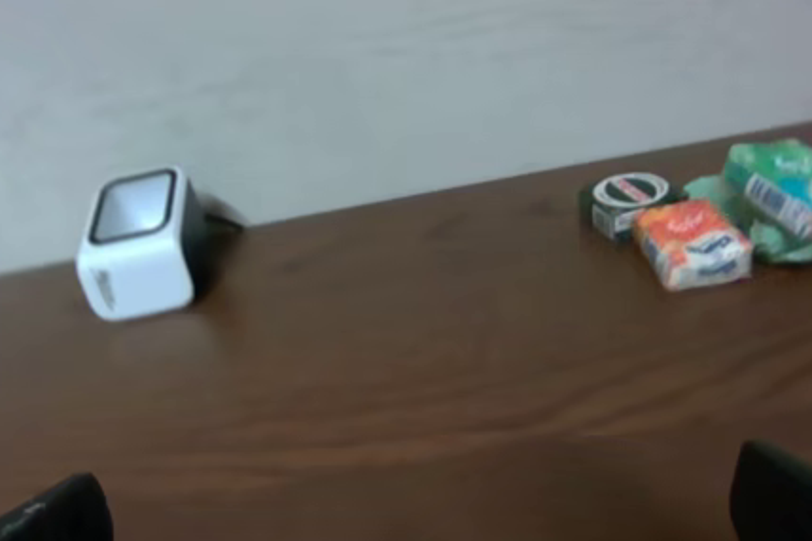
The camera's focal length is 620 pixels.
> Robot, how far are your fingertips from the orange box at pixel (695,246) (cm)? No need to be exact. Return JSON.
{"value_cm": 36}
